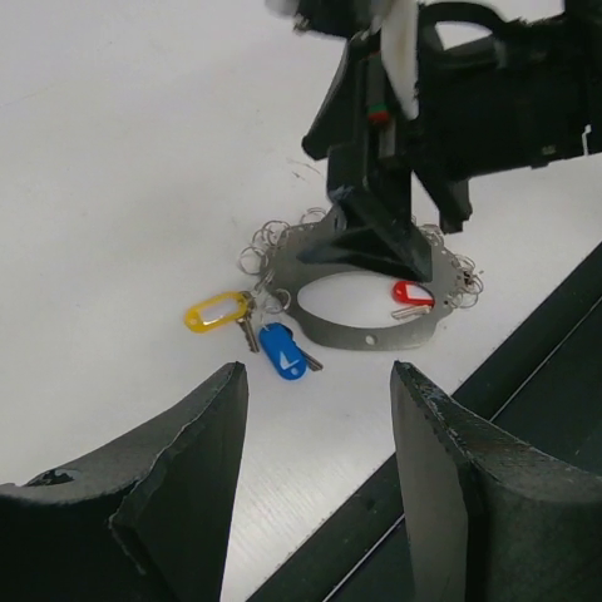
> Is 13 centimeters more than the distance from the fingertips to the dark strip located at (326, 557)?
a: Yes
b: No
b: No
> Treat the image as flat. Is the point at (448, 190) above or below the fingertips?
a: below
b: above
b: above
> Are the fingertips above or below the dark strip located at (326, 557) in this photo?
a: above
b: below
a: above
